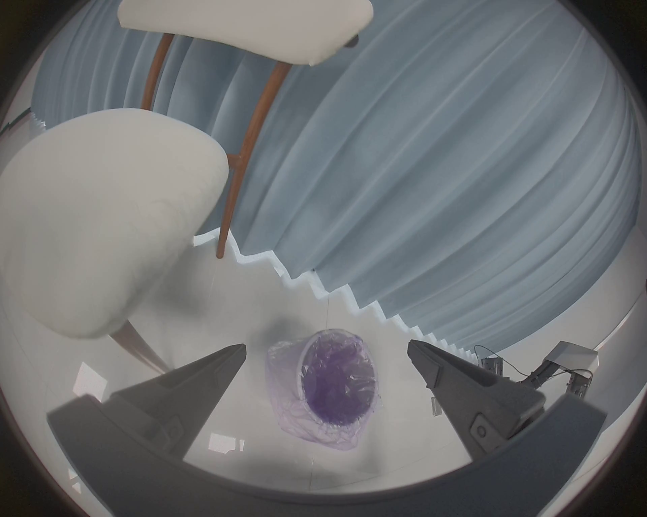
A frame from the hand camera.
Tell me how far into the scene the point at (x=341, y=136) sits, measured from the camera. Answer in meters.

0.403 m

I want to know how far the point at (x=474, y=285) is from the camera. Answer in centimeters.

69.0 cm

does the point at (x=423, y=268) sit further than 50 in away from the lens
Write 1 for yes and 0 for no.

0

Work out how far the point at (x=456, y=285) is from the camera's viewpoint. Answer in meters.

0.744 m

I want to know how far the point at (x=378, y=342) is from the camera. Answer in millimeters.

800 mm

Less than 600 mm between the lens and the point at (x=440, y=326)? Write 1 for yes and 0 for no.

0

